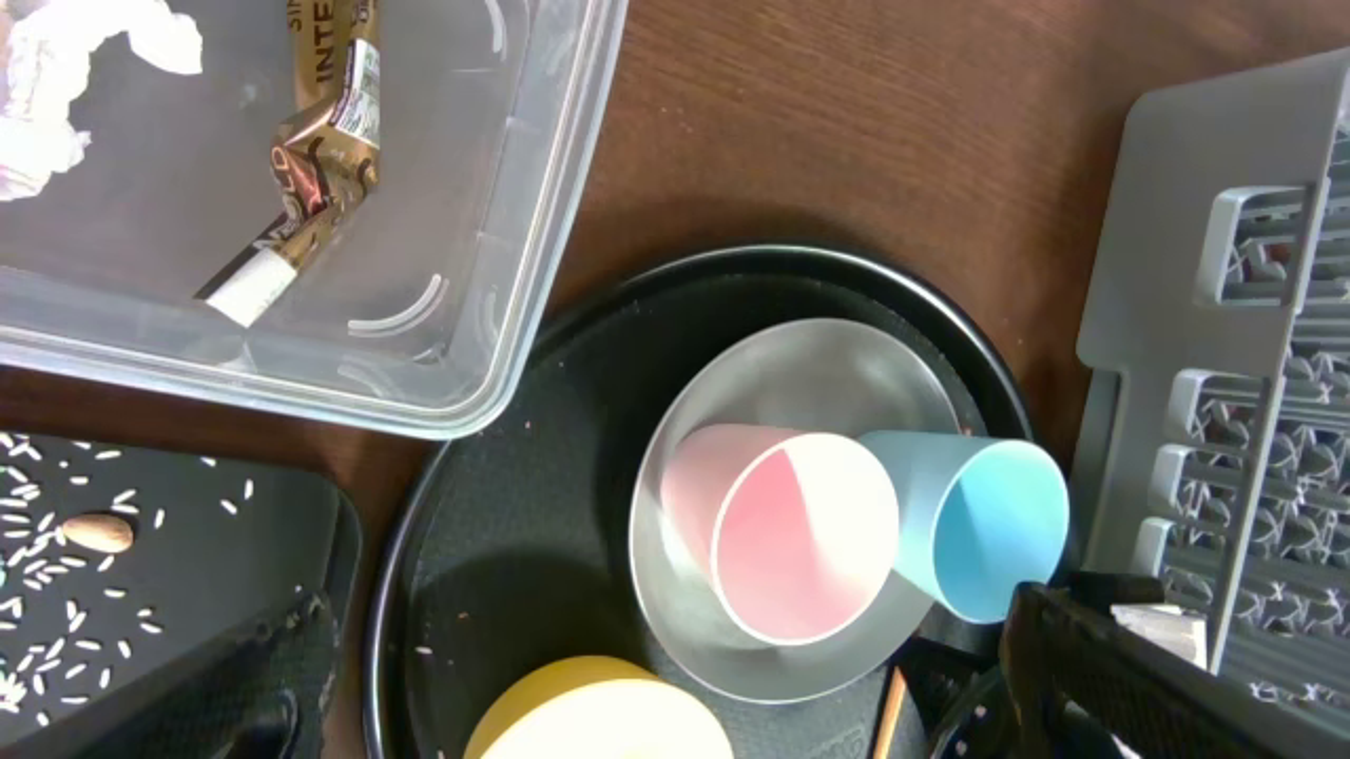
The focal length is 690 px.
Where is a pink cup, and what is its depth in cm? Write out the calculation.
Pixel: (781, 507)
Opposite edges: (703, 570), (879, 461)
Size in pixels = sqrt((879 - 703)^2 + (570 - 461)^2) = 207 px
Actual size ≈ 7.5 cm
Distance from the camera = focal length * actual size / size in pixels = 690 * 7.5 / 207 = 25.0 cm
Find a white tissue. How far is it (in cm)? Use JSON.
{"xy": [53, 41], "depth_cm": 19.1}
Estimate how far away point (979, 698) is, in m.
0.324
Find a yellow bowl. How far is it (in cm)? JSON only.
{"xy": [593, 709], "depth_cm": 26.5}
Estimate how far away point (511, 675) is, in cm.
29.9
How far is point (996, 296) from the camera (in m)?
0.388
